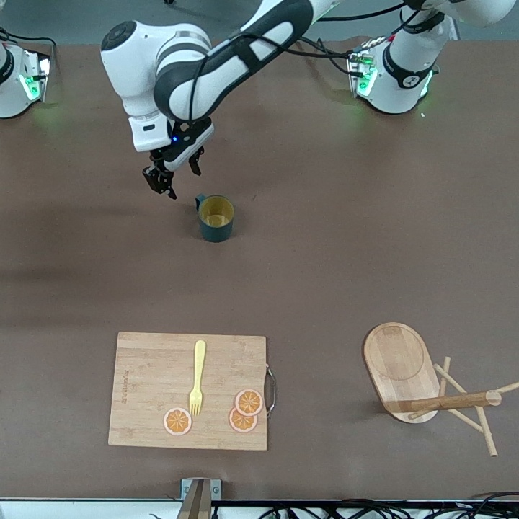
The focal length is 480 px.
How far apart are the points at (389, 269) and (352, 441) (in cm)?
40.2
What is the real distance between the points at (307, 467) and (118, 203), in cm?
74.2
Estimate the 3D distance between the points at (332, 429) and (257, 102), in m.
0.841
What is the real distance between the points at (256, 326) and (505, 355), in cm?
55.0
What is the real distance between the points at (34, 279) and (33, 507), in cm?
49.0
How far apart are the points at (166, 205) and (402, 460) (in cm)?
77.1
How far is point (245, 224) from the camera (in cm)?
116.9
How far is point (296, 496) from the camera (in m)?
0.954
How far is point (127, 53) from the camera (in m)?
0.733
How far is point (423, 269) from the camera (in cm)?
112.2
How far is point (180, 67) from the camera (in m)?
0.691
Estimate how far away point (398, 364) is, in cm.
103.6
